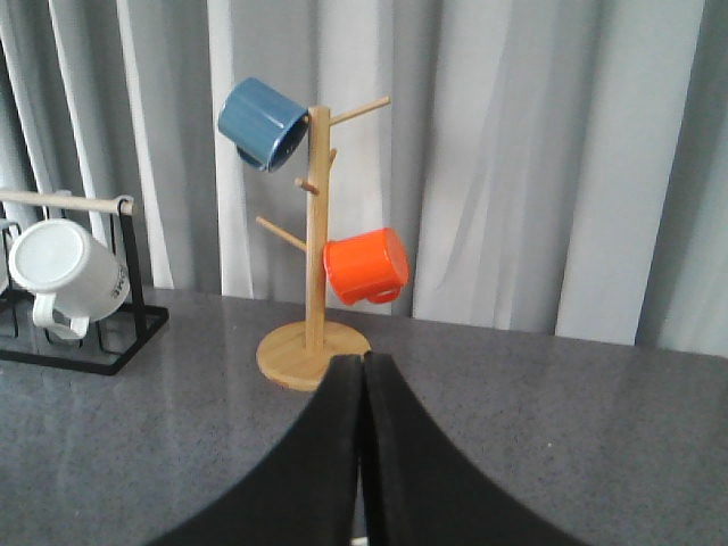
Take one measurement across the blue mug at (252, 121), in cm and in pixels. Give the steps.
Physical size ≈ 8.1 cm
Edge pixels: (224, 104), (295, 147)
Size in the image = √((295 − 224)² + (147 − 104)²) = 83 px
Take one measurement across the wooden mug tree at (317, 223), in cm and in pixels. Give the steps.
Physical size ≈ 29.2 cm
Edge pixels: (304, 389), (327, 108)
Size in the image = √((327 − 304)² + (389 − 108)²) = 282 px
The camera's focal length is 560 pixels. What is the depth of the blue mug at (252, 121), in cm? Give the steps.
Distance from the camera = focal length × physical size / size in the image = 560 × 8.1 / 83 = 54.7 cm
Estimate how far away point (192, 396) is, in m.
0.58
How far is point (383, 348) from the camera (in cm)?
68.0
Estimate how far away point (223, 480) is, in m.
0.48
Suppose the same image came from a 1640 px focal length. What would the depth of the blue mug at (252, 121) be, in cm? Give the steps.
Distance from the camera = focal length × physical size / size in the image = 1640 × 8.1 / 83 = 160.0 cm
